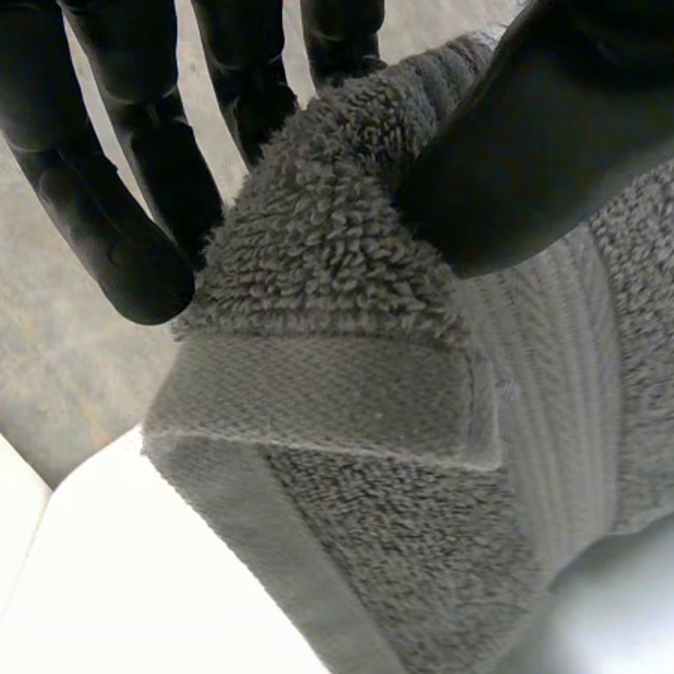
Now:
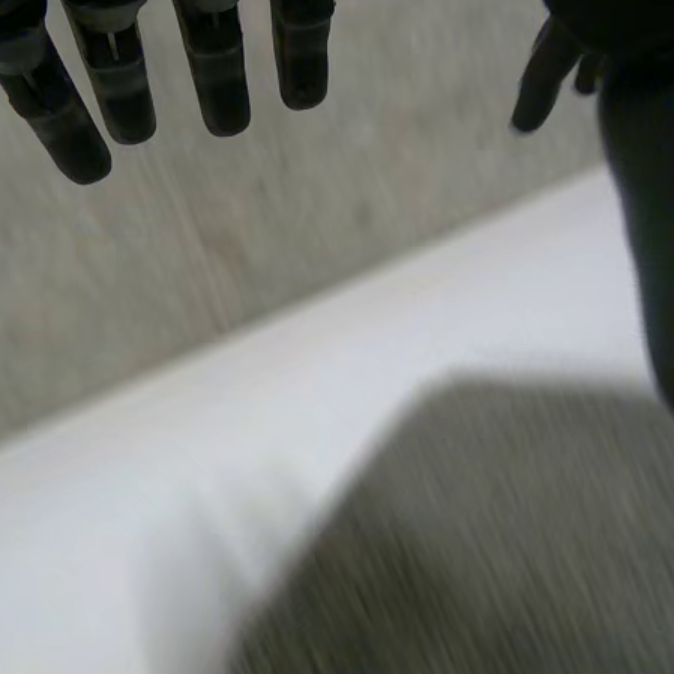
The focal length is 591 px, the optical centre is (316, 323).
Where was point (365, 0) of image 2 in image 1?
out of view
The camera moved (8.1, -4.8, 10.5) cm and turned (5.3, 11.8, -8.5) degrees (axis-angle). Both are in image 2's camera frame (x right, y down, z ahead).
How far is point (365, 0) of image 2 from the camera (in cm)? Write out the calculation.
Same point in image 1: out of view, so can't triangulate
Estimated depth: about 68.8 cm
